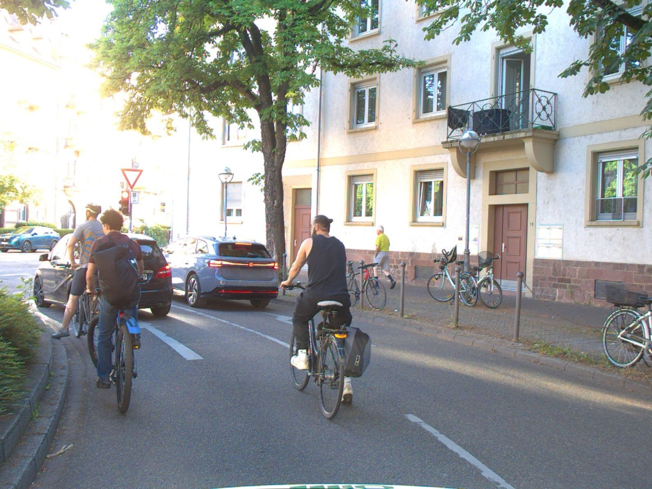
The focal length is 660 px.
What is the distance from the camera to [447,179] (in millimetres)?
19460

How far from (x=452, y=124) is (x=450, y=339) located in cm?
891

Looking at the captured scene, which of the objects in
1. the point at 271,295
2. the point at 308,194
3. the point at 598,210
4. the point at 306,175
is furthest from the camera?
the point at 308,194

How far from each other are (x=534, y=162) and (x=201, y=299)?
8.60 metres

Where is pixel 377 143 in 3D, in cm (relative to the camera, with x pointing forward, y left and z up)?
(2177, -170, 317)

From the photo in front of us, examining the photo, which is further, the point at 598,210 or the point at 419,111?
the point at 419,111

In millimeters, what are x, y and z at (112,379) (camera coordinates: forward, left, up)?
(6034, 1976, -1189)

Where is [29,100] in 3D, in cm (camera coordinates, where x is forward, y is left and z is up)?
(5597, 2552, 1182)

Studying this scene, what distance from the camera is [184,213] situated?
93.6ft

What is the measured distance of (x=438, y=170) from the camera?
788 inches

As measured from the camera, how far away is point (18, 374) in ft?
16.8

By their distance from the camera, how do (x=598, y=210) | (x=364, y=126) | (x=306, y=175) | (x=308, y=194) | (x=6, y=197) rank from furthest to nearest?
(x=6, y=197), (x=308, y=194), (x=306, y=175), (x=364, y=126), (x=598, y=210)

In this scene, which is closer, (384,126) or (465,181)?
(465,181)

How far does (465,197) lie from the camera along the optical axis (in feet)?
62.1

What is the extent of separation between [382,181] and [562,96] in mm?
6827

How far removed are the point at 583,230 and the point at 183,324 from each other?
9615 mm

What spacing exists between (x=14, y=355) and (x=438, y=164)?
629 inches

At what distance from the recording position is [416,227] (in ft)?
67.0

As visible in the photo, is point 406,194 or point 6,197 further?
point 6,197

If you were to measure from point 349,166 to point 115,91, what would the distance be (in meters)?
8.22

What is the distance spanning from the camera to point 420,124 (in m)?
20.4

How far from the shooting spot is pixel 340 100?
910 inches

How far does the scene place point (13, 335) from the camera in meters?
5.88
